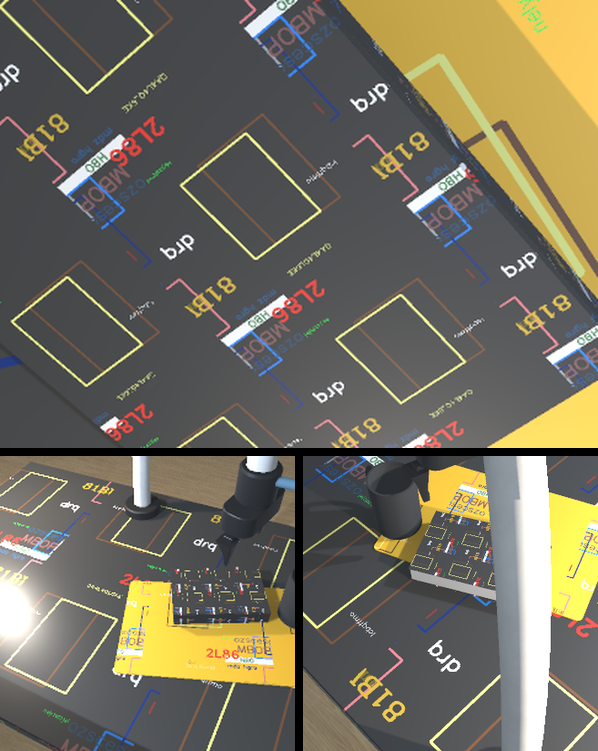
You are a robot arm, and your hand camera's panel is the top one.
How far apart are the point at 61,219 and the book at 222,219 in real space, point to point?
Roughly 1.6 inches.
How far back from the lens is the book at 222,219?
Roughly 10.2 inches.
How far into the scene is the point at 89,406, counting from the camera?
Roughly 11.2 inches.
Report the depth value at the point at 29,228.
Roughly 10.1 inches.
How much distance separates the camera from the point at 209,417?
Roughly 11.3 inches.
